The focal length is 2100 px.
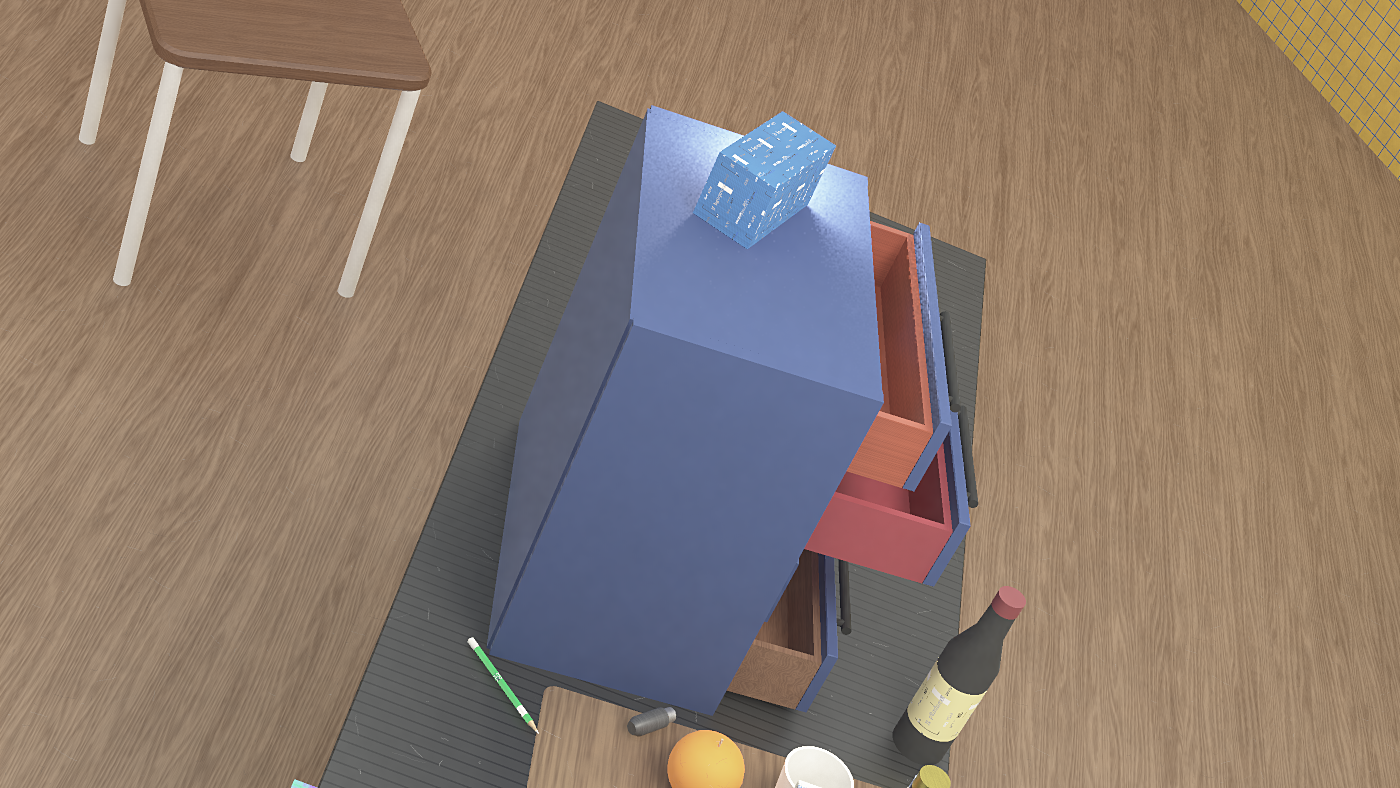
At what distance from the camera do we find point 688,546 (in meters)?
2.016

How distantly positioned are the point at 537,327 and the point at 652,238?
0.605 metres

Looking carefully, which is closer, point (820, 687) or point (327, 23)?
point (820, 687)

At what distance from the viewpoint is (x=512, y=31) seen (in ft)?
14.638

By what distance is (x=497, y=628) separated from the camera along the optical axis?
82.73 inches

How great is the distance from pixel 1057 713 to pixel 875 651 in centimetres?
119.4

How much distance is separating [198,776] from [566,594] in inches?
35.38

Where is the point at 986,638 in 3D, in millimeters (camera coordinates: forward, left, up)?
(2121, -290, -247)

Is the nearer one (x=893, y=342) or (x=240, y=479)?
(x=893, y=342)

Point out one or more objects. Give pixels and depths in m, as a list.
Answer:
- bottle (957, 683): 2.144 m
- box (763, 179): 1.973 m

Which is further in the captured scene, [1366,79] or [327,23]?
[1366,79]

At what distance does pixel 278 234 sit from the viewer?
143.58 inches

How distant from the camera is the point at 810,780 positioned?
81.42 inches

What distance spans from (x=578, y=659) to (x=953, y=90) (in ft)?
10.276

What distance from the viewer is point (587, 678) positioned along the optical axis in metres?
2.131

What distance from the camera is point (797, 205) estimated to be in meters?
2.080

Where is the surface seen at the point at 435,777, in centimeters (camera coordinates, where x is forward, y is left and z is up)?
(197.0, 24.8, -36.0)

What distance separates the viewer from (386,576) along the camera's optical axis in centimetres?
312.0
